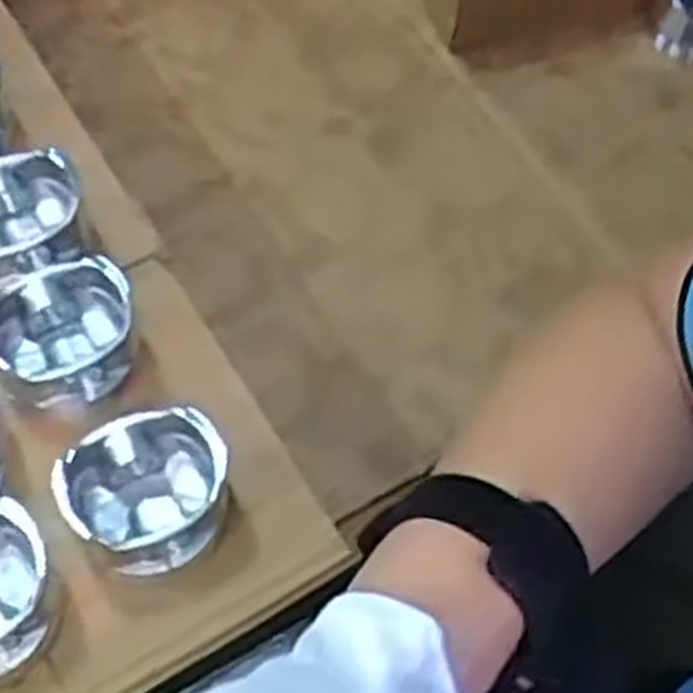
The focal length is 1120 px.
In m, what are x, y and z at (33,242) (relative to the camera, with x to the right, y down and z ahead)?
(-0.163, -0.054, 0.575)

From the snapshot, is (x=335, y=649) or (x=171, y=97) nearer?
(x=335, y=649)

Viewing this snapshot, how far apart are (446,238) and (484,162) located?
6.3 centimetres

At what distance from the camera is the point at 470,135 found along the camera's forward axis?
0.791 metres

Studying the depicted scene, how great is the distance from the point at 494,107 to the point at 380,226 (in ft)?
0.412

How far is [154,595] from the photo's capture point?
54.2 cm

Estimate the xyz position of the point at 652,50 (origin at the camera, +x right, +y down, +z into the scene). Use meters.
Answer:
(0.238, -0.230, 0.873)

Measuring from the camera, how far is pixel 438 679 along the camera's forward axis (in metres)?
0.295

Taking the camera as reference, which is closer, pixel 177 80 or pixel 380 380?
pixel 380 380

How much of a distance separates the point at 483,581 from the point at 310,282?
43.3 cm

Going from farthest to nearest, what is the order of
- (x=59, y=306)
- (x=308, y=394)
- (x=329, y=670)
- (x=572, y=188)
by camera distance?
(x=572, y=188), (x=308, y=394), (x=59, y=306), (x=329, y=670)

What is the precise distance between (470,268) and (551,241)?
6.2 cm

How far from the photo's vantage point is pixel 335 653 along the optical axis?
29.2 cm

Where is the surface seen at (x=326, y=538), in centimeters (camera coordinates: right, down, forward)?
(-1.0, 9.1, 54.3)

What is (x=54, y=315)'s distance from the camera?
571mm

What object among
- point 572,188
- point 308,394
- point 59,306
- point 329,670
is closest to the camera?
point 329,670

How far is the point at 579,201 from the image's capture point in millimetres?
786

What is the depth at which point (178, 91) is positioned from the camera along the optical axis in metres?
0.817

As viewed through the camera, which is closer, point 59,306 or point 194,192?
point 59,306

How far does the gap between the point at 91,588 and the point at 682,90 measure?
0.570 m

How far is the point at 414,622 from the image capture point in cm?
29.5

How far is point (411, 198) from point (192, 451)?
30.1 cm

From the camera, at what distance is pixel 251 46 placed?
2.781ft
